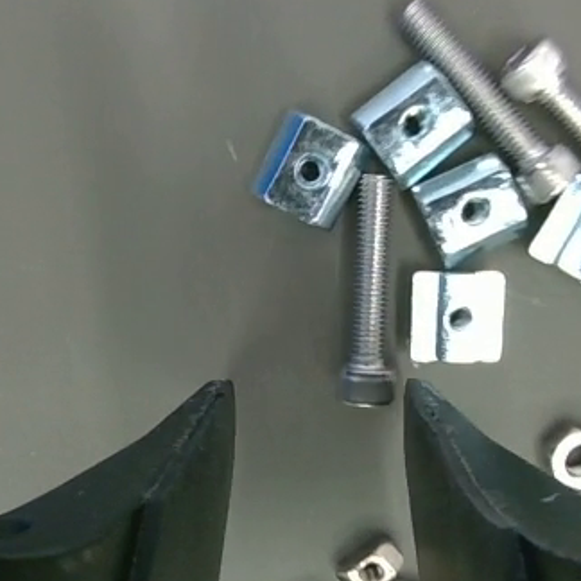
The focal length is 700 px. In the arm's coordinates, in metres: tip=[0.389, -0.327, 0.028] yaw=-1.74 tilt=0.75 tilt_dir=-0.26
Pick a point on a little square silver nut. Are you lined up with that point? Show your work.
Little square silver nut: pixel (416, 119)
Spot straight below the gripper: (314, 390)
Offset right in the image ~ 0.021 m
Offset up in the image ~ 0.058 m
Image right, in the arm's axes = (cos(yaw), sin(yaw)) = (cos(-1.74), sin(-1.74)) = (-0.168, -0.986)
Image up, in the arm's axes = (-sin(yaw), cos(yaw)) = (0.986, -0.168)
Move = offset right * image right + offset up * image up = 0.021 * (-0.168, -0.986) + 0.058 * (0.986, -0.168) = (0.054, -0.030) m
Goal = tip + move = (0.389, -0.327) + (0.054, -0.030) = (0.443, -0.357) m
Distance to move = sqrt(0.054**2 + (-0.030)**2) = 0.062 m
Lined up (within 0.02 m)? 0.062 >= 0.02, so no
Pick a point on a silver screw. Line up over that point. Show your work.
Silver screw: pixel (531, 74)
Spot straight below the gripper: (314, 390)
Offset right in the image ~ 0.042 m
Offset up in the image ~ 0.066 m
Image right, in the arm's axes = (cos(yaw), sin(yaw)) = (cos(-1.74), sin(-1.74)) = (-0.168, -0.986)
Image up, in the arm's axes = (-sin(yaw), cos(yaw)) = (0.986, -0.168)
Move = offset right * image right + offset up * image up = 0.042 * (-0.168, -0.986) + 0.066 * (0.986, -0.168) = (0.058, -0.053) m
Goal = tip + move = (0.389, -0.327) + (0.058, -0.053) = (0.447, -0.380) m
Distance to move = sqrt(0.058**2 + (-0.053)**2) = 0.079 m
Lined up before moving (within 0.02 m)? 0.079 >= 0.02, so no
